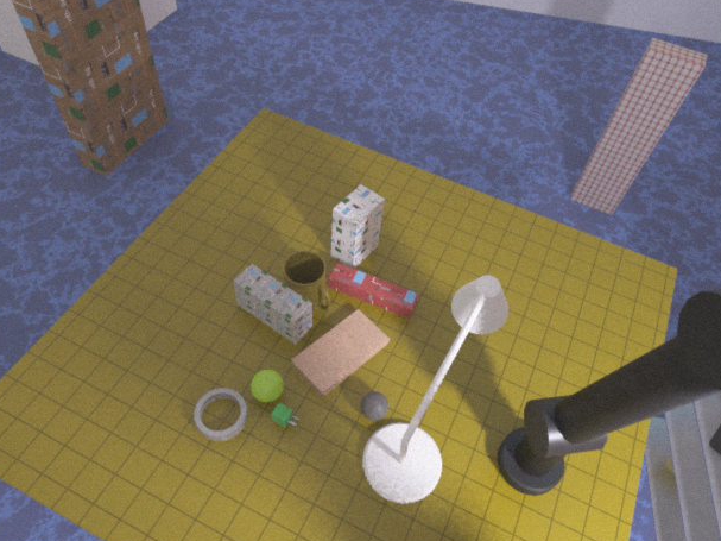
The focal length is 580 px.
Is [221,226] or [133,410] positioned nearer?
[133,410]

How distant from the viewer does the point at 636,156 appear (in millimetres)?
2258

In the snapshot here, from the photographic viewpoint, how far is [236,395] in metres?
1.120

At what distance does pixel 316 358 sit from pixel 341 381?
2.70 inches

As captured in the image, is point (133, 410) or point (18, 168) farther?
point (18, 168)

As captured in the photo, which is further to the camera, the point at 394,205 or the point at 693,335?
the point at 394,205

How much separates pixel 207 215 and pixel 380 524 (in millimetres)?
815

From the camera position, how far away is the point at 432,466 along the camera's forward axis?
3.511 ft

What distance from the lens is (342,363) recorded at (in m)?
1.178

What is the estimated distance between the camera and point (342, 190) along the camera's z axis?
149.6cm

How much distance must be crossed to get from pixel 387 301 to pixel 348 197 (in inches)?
9.49

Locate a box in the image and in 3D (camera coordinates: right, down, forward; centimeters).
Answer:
(356, 226), at (-0.8, -9.3, 121.7)

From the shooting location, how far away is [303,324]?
119.7cm

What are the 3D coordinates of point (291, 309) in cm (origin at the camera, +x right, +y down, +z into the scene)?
(-13.9, 7.9, 116.3)

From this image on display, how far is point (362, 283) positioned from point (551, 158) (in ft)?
5.840

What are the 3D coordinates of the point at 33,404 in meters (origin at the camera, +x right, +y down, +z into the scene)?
(-0.623, 0.256, 1.107)

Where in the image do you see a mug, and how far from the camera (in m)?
(305, 274), 1.292 m

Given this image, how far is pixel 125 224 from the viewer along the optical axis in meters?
2.298

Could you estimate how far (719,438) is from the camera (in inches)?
62.27
